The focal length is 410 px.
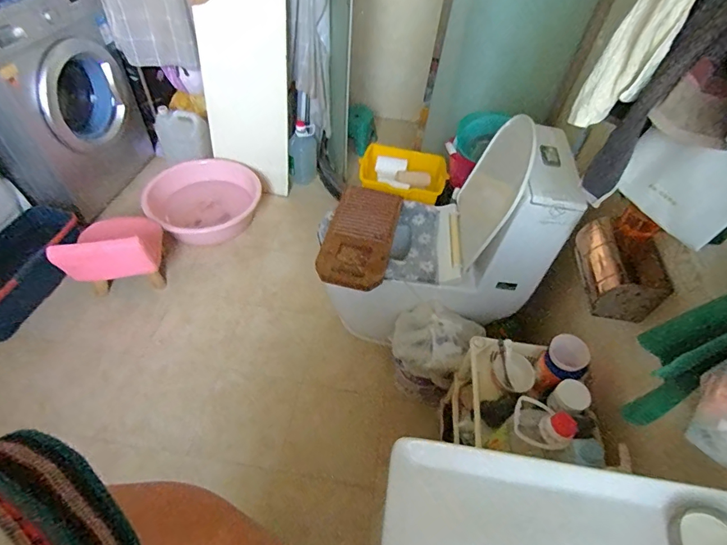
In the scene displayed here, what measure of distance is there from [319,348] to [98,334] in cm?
78.1

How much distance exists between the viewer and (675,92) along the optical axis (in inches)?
22.75

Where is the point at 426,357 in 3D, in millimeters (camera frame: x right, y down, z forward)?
(184, 250, 1188)

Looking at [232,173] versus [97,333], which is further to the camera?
[232,173]

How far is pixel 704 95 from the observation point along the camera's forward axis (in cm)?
56.2

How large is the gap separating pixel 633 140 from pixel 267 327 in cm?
130.3

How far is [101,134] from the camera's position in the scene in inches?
70.88

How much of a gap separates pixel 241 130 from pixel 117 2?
64.4 centimetres

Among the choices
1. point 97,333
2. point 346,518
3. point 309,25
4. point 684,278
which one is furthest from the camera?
point 309,25

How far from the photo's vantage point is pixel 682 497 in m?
0.54

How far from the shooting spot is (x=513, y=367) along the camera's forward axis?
3.389 feet

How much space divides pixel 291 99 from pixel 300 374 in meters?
1.25

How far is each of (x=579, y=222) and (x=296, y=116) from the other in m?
1.41

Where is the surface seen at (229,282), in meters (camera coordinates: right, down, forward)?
(-0.565, 0.043, 1.716)

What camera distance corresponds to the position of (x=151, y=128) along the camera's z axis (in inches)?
81.14

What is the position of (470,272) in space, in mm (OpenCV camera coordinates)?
(322, 0, 1227)

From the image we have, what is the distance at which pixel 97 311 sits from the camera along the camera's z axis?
1.50 metres

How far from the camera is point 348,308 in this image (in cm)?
167.2

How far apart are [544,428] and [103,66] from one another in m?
2.02

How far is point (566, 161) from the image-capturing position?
42.21 inches

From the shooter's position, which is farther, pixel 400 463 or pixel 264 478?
pixel 264 478

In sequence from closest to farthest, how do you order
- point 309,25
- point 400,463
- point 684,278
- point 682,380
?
point 400,463, point 682,380, point 684,278, point 309,25

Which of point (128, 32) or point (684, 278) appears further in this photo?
point (128, 32)
